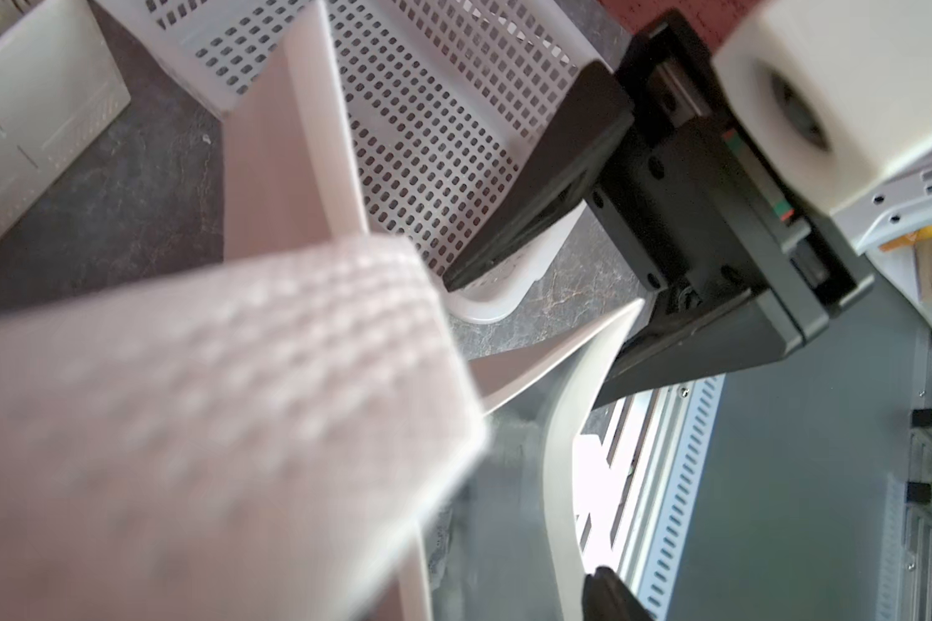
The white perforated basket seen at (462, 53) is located 43.3 cm from the end effector's fingertips.
